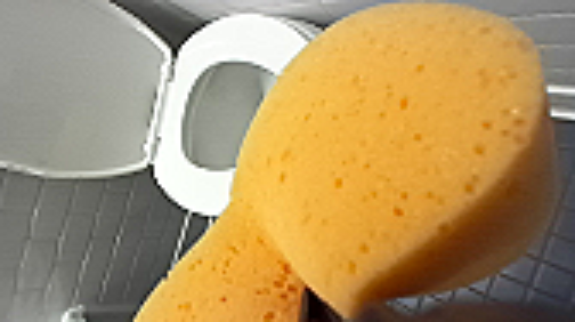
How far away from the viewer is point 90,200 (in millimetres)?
897

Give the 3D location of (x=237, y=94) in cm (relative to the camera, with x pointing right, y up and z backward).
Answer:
(-10.2, 17.1, -73.4)

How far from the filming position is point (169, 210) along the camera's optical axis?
3.650 feet

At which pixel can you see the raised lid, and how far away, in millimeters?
[77, 87], 593 millimeters

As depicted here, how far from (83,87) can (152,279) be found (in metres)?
0.804

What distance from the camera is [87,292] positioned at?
964mm

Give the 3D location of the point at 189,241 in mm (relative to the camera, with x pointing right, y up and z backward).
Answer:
(-362, -315, -1209)

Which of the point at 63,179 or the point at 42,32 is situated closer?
the point at 42,32

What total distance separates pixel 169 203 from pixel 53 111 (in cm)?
58.4

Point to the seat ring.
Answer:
(176, 166)

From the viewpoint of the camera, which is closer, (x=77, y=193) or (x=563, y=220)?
(x=563, y=220)

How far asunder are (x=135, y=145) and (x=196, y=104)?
0.165m

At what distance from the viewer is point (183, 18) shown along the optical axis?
2.610ft

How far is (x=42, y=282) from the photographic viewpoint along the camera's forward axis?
2.820ft

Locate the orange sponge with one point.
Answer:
(395, 155)

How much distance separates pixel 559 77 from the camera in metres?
0.460

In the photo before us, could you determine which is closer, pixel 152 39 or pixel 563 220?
pixel 563 220

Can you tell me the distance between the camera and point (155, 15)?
0.850 m

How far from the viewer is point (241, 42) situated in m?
0.498

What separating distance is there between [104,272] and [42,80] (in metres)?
0.690
